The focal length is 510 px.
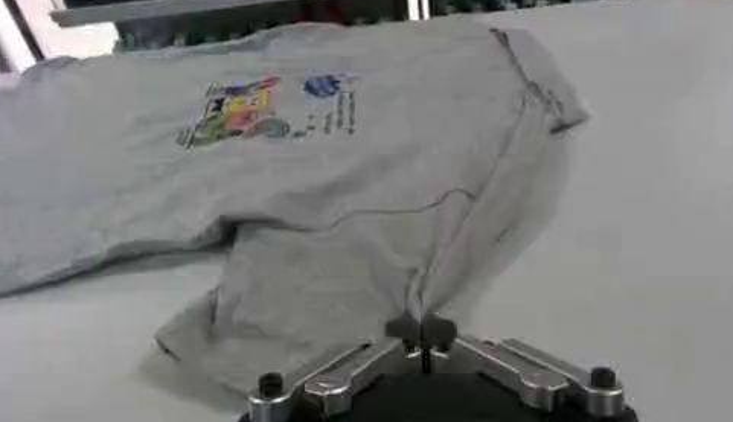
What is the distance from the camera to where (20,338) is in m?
0.28

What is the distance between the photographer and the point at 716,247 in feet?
0.83

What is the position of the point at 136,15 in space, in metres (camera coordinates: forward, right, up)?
(1.325, -0.575, 0.489)

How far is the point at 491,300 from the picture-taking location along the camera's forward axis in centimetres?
25.5

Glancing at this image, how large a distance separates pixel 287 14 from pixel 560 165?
1.18 m

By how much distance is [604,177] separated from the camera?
315 millimetres

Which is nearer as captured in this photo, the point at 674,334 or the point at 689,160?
the point at 674,334

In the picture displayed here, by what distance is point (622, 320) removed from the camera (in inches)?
9.11

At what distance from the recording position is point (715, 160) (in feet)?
1.02

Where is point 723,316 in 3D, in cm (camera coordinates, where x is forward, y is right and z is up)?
(22.3, 16.9, -5.0)

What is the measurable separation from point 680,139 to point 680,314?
0.16m

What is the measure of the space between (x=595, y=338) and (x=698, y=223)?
0.11 m

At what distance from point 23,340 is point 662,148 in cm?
40.5

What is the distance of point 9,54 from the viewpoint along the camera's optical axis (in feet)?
6.91

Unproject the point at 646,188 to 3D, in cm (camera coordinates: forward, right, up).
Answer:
(30.0, 17.5, 1.4)

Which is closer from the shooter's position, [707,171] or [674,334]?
[674,334]

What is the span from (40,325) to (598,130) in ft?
1.23

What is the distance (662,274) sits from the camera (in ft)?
0.81

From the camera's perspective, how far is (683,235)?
26.5 cm

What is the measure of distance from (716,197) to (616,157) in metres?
0.07
